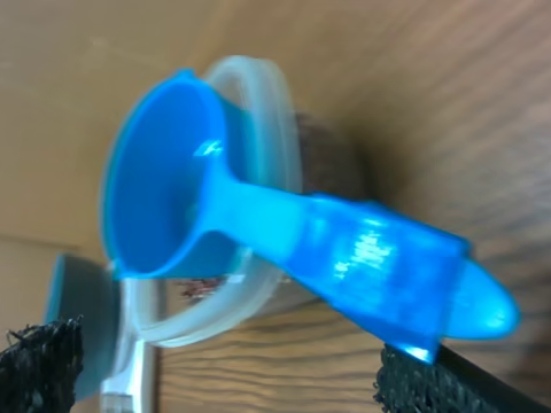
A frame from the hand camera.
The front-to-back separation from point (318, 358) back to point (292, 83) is 6.8 cm.
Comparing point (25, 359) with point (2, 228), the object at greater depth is point (2, 228).
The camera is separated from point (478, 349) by 12.9 cm.
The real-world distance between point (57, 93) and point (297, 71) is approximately 47.3 cm.
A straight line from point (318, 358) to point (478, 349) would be 7.6 cm long.
